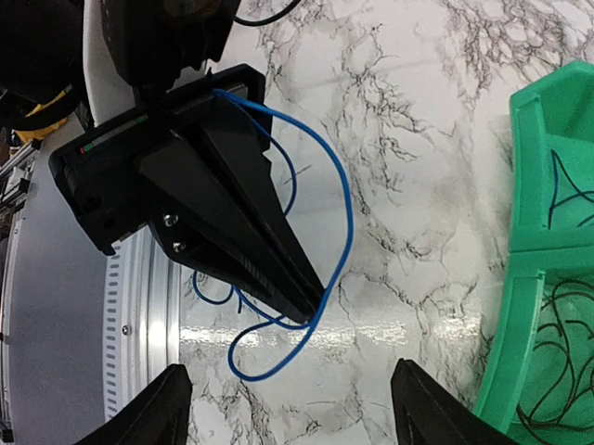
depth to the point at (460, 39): 24.9cm
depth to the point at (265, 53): 34.0cm
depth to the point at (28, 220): 49.4cm
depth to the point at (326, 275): 23.8cm
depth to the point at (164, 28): 6.6cm
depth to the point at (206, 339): 26.1cm
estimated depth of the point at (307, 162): 27.3cm
